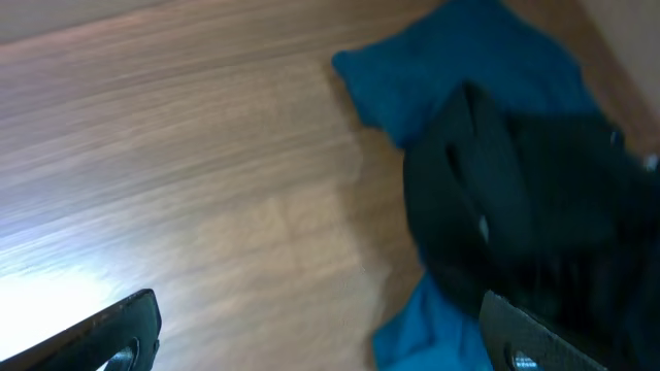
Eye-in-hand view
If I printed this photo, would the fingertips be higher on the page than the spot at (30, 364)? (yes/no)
Yes.
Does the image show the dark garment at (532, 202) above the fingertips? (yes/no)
Yes.
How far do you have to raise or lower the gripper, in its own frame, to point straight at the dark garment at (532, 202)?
6.5 centimeters down.
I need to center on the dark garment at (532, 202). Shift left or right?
right
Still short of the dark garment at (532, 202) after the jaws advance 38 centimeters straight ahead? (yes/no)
No.
